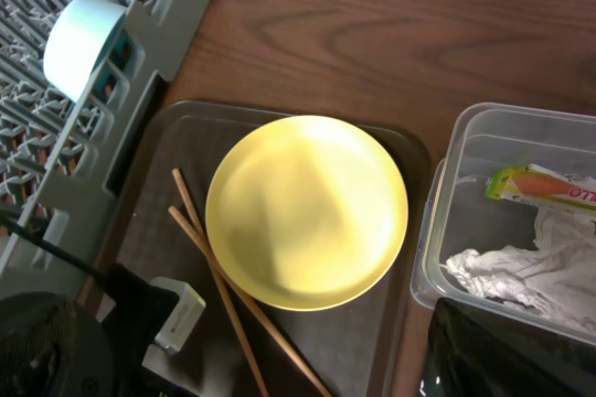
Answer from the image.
How much is the width of the plate at <307, 208>? Answer in a sentence. -> The real-world width of the plate at <307, 208> is close to 186 mm.
Range to the plate at <307, 208>? Answer in a sentence. -> Relative to the camera, the plate at <307, 208> sits at a depth of 348 mm.
